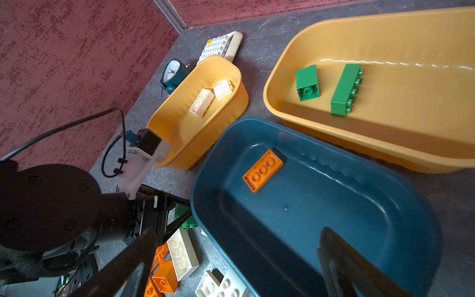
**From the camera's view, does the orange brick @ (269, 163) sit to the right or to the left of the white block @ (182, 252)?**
right

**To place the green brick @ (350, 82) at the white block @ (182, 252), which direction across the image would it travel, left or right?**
left

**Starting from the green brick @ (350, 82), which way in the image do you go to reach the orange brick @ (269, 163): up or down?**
down

